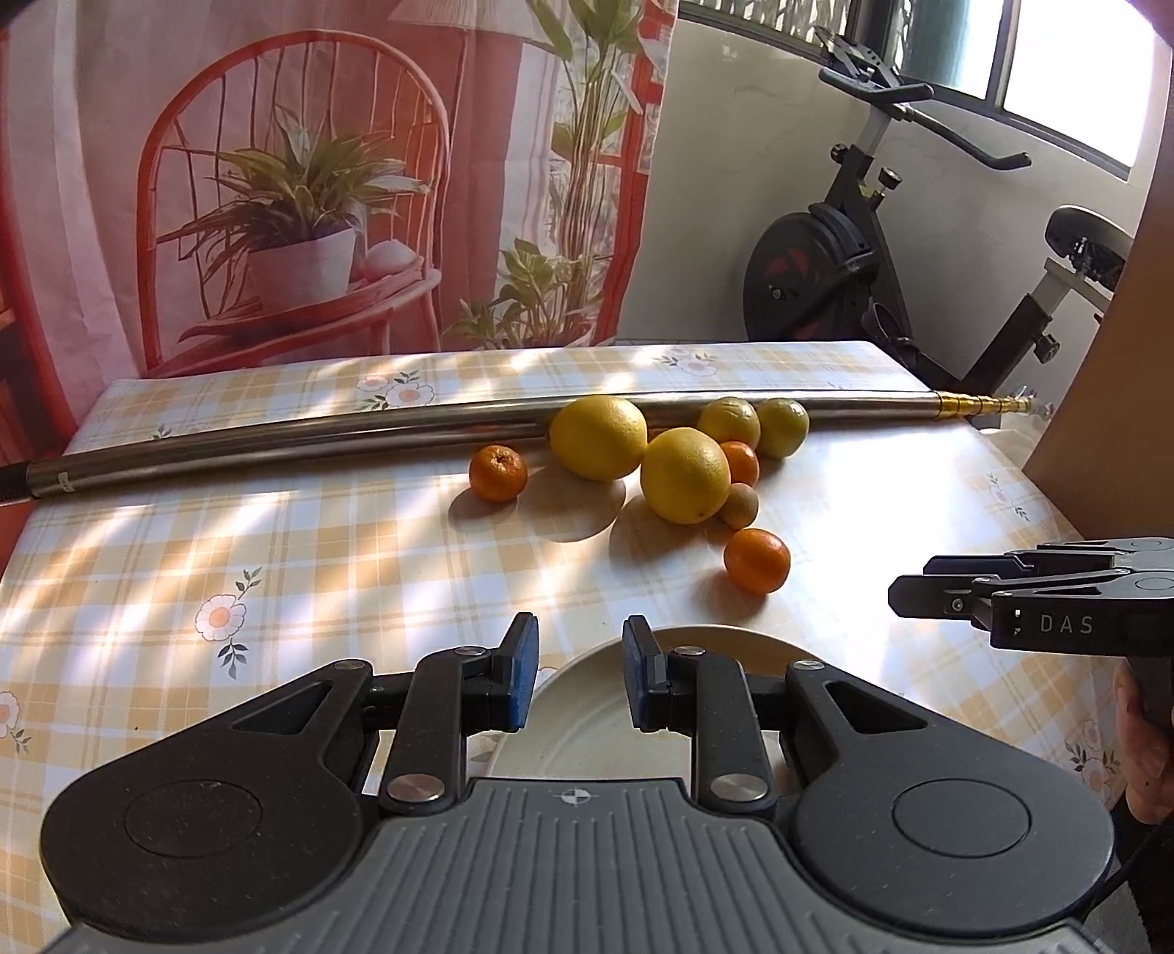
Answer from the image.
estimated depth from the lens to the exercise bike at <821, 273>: 113.5 centimeters
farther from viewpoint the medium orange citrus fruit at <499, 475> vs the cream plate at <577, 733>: The medium orange citrus fruit
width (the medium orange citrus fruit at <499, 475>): 3.5 centimeters
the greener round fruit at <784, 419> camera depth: 38.1 centimeters
